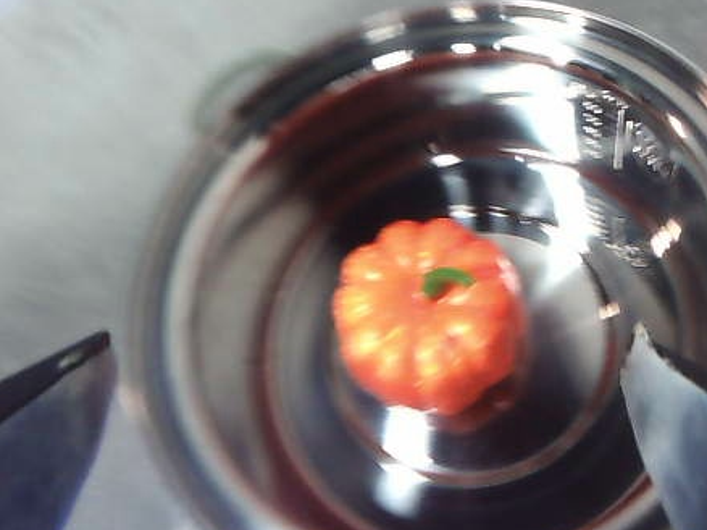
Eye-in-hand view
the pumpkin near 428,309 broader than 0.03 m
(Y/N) Y
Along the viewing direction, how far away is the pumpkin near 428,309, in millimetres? 286
